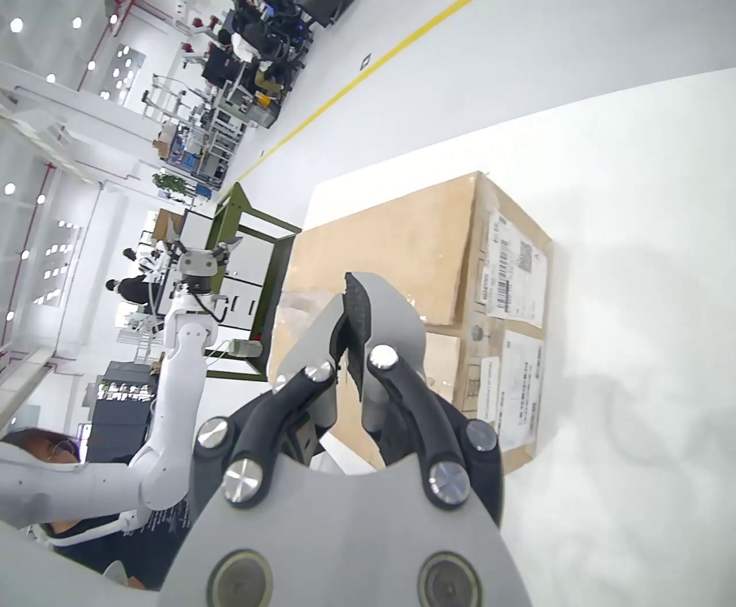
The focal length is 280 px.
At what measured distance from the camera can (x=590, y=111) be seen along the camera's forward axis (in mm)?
278

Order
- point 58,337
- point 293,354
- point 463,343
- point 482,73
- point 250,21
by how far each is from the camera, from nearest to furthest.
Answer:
point 293,354, point 463,343, point 482,73, point 250,21, point 58,337

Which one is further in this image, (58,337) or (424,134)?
(58,337)

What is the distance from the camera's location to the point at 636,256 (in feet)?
0.757

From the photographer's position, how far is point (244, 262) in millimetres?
1785

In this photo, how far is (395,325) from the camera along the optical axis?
9.8 centimetres

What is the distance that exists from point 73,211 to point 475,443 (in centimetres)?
753.3

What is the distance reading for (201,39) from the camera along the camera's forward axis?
4.030 meters

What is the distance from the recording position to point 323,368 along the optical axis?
0.085 meters

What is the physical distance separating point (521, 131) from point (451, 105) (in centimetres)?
125.6

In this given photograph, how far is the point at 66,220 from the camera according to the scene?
4.868 meters

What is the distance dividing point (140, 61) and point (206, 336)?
7505 millimetres

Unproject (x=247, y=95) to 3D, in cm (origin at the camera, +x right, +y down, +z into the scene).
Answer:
(-159.6, -285.0, 382.4)

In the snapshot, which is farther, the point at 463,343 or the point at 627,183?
the point at 627,183

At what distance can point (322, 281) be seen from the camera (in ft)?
1.136

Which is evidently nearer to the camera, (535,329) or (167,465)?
(535,329)

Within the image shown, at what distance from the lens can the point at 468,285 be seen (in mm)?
199

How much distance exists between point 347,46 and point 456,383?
11.733 feet

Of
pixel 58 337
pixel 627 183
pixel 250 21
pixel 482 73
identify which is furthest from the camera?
pixel 58 337

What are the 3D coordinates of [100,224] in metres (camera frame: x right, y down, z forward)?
(-5.010, -1.334, 5.087)

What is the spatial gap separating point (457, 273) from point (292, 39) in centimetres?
496.9

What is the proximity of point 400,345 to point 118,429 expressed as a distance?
231.79 inches

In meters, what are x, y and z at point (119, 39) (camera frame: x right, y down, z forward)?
(-4.600, -4.919, 4.683)
